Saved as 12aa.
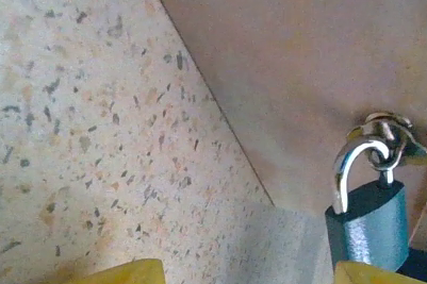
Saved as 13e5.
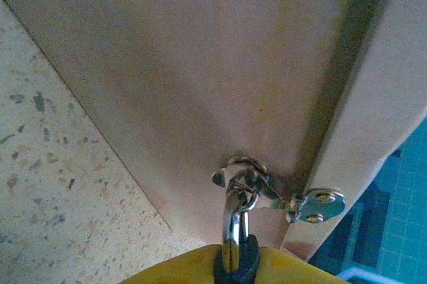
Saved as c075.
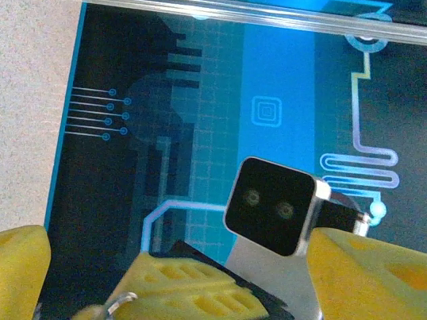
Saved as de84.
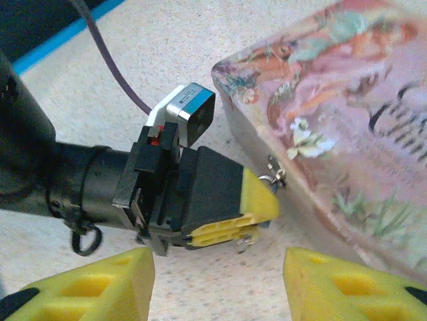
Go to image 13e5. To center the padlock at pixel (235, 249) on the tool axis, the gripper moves 0.0 cm to the left and 1.9 cm up.
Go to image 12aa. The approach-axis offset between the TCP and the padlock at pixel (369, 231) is 2.2 cm.
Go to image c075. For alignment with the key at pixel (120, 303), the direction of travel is left.
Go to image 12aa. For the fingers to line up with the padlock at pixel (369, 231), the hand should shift 3.3 cm to the right.
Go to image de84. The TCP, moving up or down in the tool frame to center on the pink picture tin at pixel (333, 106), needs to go 2.3 cm up.
